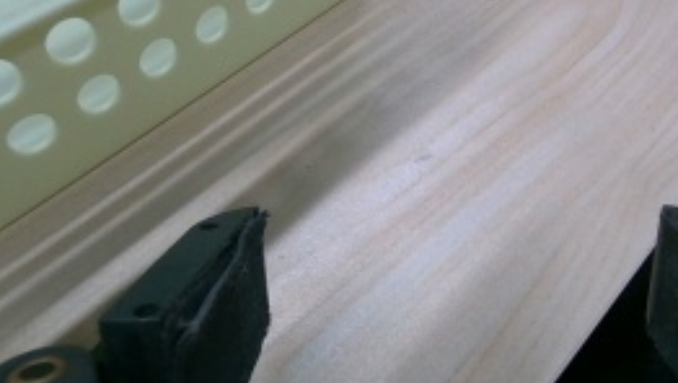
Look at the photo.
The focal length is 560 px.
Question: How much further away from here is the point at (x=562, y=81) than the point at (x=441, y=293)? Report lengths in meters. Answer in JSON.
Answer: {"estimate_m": 0.034}

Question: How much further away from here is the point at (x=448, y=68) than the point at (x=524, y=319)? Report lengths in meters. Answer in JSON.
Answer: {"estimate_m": 0.038}

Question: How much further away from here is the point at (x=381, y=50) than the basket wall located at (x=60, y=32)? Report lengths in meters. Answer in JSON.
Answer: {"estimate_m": 0.055}

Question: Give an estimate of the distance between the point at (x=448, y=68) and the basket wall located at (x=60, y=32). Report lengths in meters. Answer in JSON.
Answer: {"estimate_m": 0.097}

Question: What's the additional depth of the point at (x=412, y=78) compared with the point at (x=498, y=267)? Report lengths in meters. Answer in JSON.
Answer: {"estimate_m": 0.030}

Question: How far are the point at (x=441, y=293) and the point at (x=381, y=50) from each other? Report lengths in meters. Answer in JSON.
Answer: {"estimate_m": 0.076}

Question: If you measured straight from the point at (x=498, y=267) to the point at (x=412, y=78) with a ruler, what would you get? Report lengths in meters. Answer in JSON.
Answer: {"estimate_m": 0.061}

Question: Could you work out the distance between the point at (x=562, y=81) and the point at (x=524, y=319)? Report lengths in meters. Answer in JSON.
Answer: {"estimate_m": 0.076}

